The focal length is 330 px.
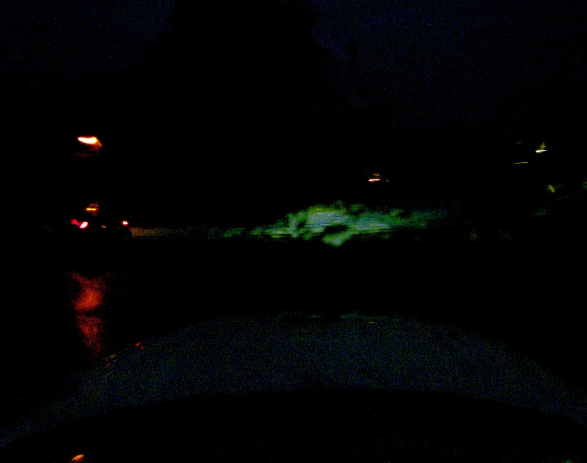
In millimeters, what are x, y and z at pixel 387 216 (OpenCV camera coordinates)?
(4040, -646, 14096)

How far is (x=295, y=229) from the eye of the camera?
12.9m

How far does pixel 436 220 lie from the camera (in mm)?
12879

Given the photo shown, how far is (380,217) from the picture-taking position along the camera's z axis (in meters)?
14.0

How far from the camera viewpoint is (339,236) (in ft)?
39.5

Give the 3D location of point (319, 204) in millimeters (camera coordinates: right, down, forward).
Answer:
(1299, -1305, 16374)

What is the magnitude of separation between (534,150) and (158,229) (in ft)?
117

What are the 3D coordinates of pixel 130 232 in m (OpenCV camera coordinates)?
(-5.26, 0.00, 11.17)

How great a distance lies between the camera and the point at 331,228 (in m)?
12.3

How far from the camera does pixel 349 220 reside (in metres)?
14.1

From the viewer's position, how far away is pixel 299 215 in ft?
53.5

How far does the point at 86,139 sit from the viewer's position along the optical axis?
2292 cm

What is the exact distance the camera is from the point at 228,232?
1428cm
